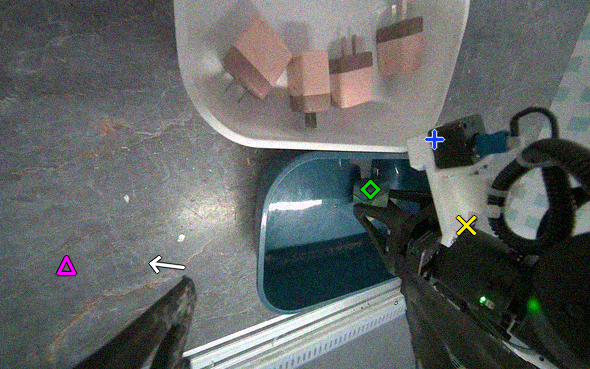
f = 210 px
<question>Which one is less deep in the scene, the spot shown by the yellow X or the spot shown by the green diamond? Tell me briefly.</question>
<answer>The spot shown by the yellow X is nearer the lens.</answer>
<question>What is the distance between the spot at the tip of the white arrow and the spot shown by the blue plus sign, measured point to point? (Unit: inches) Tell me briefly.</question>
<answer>They're about 11.2 in apart.</answer>
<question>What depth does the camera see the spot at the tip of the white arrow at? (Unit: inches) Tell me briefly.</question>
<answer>It's roughly 8.2 in from the lens.</answer>
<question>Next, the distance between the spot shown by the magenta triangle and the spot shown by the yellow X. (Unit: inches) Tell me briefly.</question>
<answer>It's about 13.8 in.</answer>
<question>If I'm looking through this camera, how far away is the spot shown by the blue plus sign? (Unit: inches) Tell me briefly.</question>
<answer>Approximately 6.6 in.</answer>
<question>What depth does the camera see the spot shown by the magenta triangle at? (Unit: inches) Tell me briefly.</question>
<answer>About 7.1 in from the camera.</answer>
